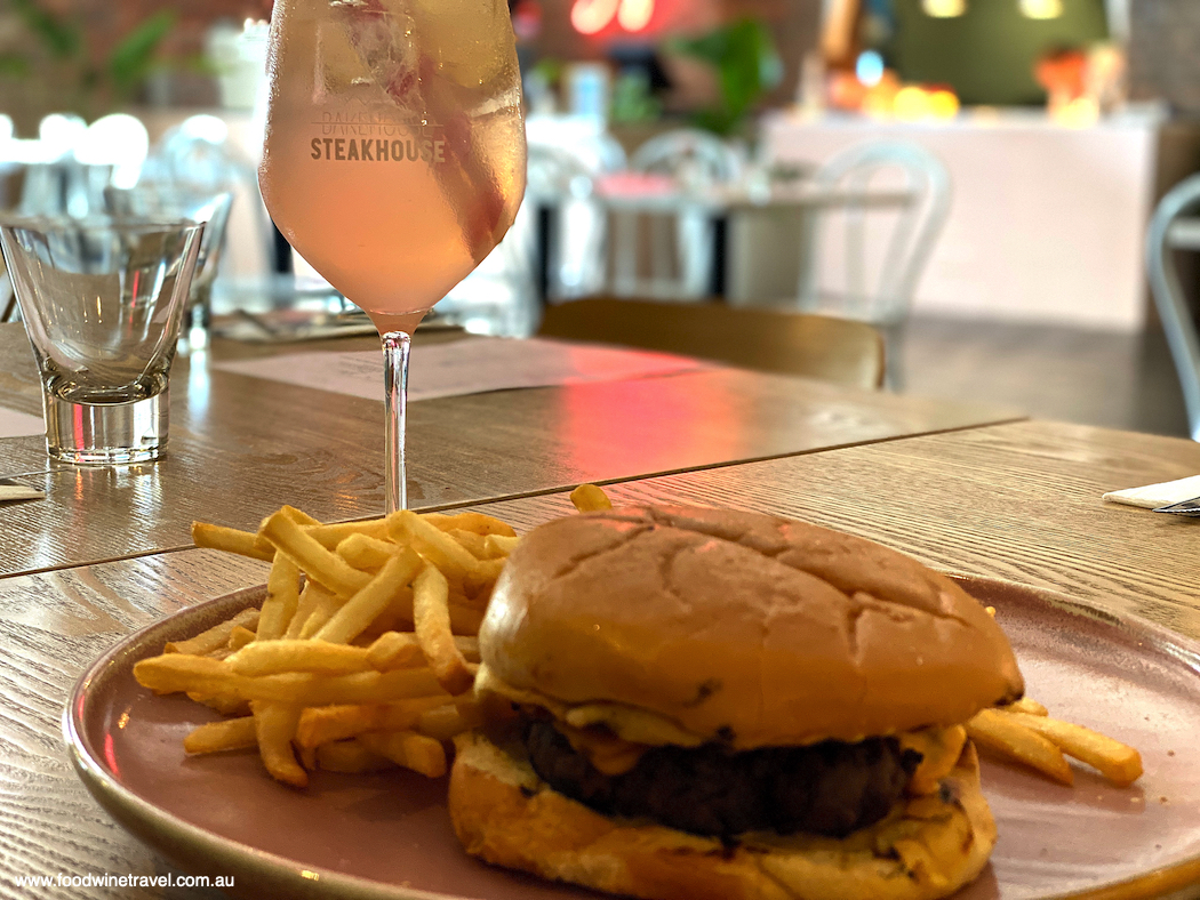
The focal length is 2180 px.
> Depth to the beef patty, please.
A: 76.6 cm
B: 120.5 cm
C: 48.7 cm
C
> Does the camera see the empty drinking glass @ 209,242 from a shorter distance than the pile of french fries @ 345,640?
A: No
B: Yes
A
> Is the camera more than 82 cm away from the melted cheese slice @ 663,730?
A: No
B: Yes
A
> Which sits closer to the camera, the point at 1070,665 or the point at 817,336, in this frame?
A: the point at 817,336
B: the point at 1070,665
B
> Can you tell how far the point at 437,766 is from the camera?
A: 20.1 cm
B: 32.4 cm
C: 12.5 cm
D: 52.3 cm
D
